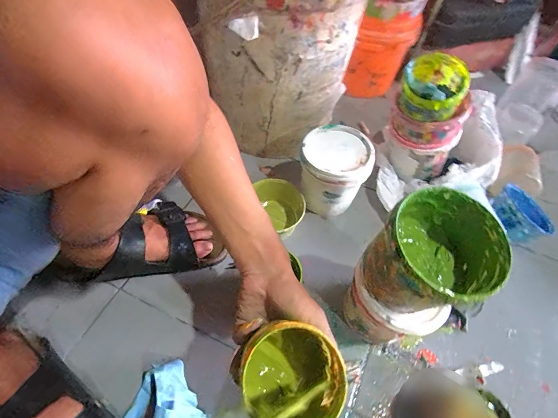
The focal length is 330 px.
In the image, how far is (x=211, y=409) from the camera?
0.45 m

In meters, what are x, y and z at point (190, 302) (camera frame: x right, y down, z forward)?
(-0.143, 0.152, 0.533)

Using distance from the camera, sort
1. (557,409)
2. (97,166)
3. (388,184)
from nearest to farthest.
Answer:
1. (97,166)
2. (557,409)
3. (388,184)

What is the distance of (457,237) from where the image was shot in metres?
0.39

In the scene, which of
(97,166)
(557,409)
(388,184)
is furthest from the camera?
(388,184)

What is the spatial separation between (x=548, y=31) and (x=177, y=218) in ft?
4.07

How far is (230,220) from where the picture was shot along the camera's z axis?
371 millimetres

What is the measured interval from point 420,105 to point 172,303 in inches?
19.97

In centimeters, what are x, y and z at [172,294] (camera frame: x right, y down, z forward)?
(-17.5, 14.0, 53.6)

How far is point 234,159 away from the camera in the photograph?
38.8 centimetres

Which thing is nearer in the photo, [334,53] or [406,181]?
[334,53]

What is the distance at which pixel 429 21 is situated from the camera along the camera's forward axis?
0.82m

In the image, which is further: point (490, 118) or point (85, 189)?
point (490, 118)

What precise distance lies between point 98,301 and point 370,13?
2.489 ft

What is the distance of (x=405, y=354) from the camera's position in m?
0.51

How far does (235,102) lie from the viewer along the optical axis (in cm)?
60.4

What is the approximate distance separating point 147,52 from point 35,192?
13.9cm

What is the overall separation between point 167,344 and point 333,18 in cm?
54.0

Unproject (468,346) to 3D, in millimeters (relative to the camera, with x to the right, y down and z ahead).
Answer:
(297, 216, 514)

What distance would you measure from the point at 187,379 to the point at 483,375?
440mm

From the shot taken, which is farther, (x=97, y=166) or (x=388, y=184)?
(x=388, y=184)

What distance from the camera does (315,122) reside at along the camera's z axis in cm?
66.5

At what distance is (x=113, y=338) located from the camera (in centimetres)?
49.9
